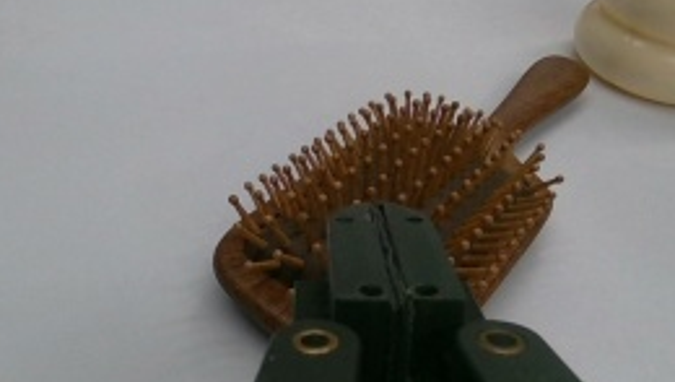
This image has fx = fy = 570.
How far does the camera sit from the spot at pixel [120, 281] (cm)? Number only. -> 19.0
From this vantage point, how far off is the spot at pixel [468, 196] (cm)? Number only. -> 19.8
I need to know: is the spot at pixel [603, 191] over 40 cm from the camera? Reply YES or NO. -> NO
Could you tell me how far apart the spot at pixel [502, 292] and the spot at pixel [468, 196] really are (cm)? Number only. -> 3.8
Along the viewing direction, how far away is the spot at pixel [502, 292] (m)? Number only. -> 0.205
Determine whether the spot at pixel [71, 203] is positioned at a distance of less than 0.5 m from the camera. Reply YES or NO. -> YES
